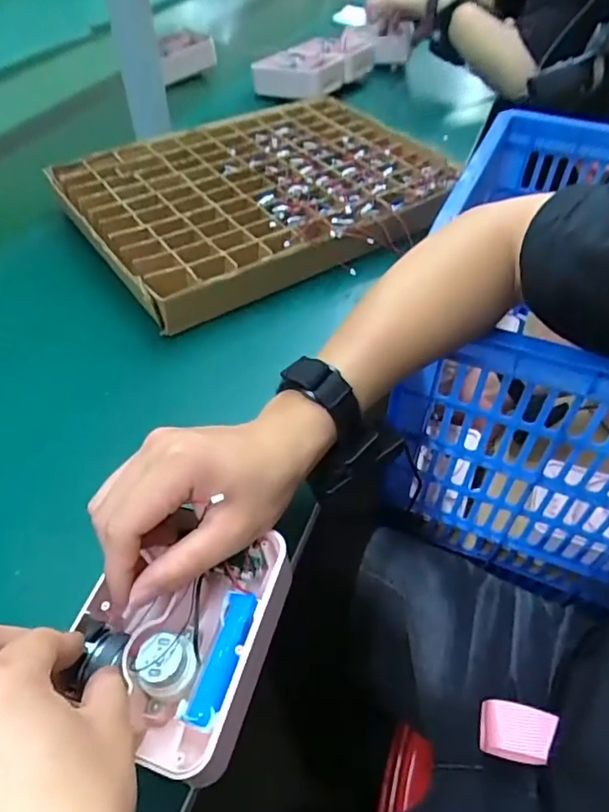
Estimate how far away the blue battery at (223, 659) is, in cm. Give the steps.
Endpoints: (247, 592), (195, 726)
Physical size ≈ 7.7 cm
Apparent size = √((247 − 195)² + (726 − 592)²) = 144 px
Focal length ≈ 540 px
Depth = focal length × physical size / apparent size = 540 × 7.7 / 144 = 28.9 cm
